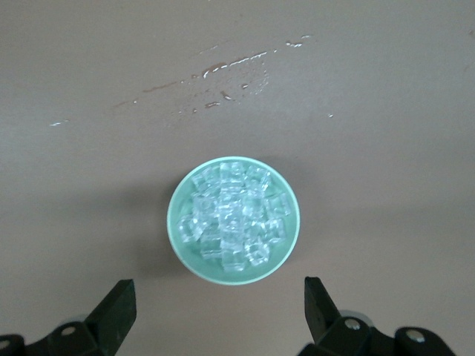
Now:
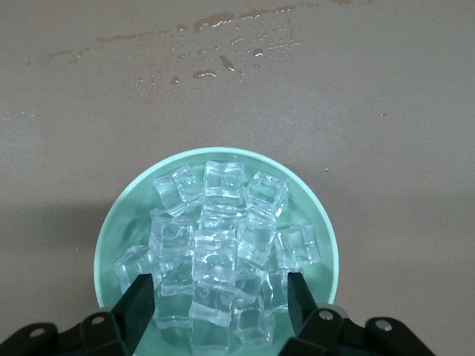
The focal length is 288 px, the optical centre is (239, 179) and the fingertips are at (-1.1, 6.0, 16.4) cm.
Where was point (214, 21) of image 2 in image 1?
[214, 68]
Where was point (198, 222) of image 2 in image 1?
[219, 198]
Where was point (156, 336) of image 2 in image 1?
[203, 262]
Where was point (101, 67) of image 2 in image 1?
[147, 108]
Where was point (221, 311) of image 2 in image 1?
[238, 244]
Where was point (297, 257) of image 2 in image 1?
[277, 213]
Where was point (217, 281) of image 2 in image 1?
[233, 229]
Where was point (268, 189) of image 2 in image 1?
[258, 175]
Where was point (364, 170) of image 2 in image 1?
[321, 154]
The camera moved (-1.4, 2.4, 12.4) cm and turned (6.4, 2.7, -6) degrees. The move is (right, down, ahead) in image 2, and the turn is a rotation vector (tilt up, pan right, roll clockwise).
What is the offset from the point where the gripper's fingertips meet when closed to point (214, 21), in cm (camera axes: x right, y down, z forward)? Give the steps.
In image 1: (214, 68)
Lens distortion: small
With the camera's turn undone = (214, 68) rotated by (-6.4, -2.7, 6) degrees = (211, 101)
Parallax in y = 101 - 21 = 80 px
Pixels from centre = 101 - 179 = -78 px
Depth = (focal length * move down - pixels from centre * move ahead) / parallax = (288 * 2.4 - (-78) * 12.4) / 80 = (691.2 - (-967.2)) / 80 = 1658.4 / 80 = 20.7 cm
Right of the camera = (x - centre x) * depth / focal length = (214 - 239) * 20.7 / 288 = -1.8 cm
Down from the camera = (y - centre y) * depth / focal length = (21 - 179) * 20.7 / 288 = -11.4 cm
From the fingertips = (right, down, depth) - fingertips = (-1.8, -11.4, 20.7) - (-1.1, 6.0, 16.4) = (-0.7, -17.4, 4.3) cm
Between the fingers? no
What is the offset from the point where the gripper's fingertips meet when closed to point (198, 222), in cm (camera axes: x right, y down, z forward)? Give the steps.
In image 1: (219, 198)
Lens distortion: small
With the camera's turn undone = (219, 198) rotated by (-6.4, -2.7, 6) degrees = (201, 228)
Parallax in y = 228 - 222 = 6 px, too small to triangulate
Estimated depth: about 17.2 cm
Right of the camera = (x - centre x) * depth / focal length = (198 - 239) * 17.2 / 288 = -2.4 cm
Down from the camera = (y - centre y) * depth / focal length = (222 - 179) * 17.2 / 288 = 2.6 cm
From the fingertips = (right, down, depth) - fingertips = (-2.4, 2.6, 17.2) - (-1.1, 6.0, 16.4) = (-1.3, -3.4, 0.8) cm
Between the fingers? no
